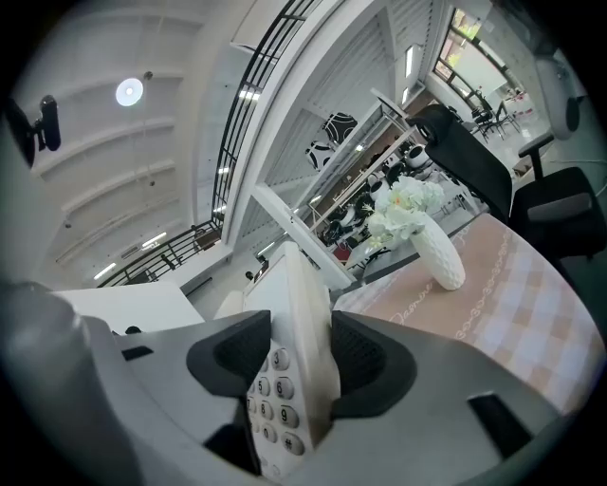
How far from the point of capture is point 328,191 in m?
6.590

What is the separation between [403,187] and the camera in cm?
21.1

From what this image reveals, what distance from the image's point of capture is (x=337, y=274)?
89.41 inches

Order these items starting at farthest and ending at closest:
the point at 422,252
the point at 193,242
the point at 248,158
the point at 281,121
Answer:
the point at 193,242 → the point at 248,158 → the point at 281,121 → the point at 422,252

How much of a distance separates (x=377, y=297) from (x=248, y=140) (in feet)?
7.725

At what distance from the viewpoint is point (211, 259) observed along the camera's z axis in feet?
11.753

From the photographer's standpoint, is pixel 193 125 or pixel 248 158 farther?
pixel 193 125

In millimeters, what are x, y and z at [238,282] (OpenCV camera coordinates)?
(-2148, 1390, 4518)

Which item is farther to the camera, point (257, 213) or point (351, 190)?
point (257, 213)

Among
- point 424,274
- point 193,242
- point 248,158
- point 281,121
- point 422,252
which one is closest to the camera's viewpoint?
point 422,252

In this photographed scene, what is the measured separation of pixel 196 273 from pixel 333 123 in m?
4.250

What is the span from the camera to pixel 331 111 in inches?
81.32

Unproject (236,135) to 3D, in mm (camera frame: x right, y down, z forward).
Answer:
(-1246, -2027, 2223)

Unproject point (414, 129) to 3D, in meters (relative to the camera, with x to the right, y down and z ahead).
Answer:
(1.065, -1.055, 0.928)

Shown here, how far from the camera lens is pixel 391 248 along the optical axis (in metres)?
2.407

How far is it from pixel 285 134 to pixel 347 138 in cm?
90.8

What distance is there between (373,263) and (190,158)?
17.928ft

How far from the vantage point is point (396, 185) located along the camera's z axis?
23.1cm

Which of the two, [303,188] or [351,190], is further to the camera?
[303,188]

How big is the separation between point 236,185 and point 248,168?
0.433 meters

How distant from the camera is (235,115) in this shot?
2055 mm

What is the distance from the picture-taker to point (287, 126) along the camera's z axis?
1616 millimetres

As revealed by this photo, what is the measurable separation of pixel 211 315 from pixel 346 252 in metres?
4.153
